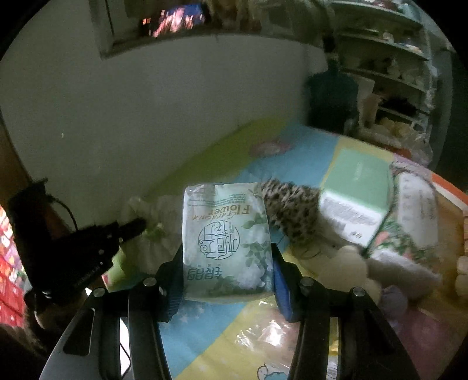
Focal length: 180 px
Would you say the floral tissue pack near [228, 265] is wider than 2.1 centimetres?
Yes

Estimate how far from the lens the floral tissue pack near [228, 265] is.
~0.092 metres

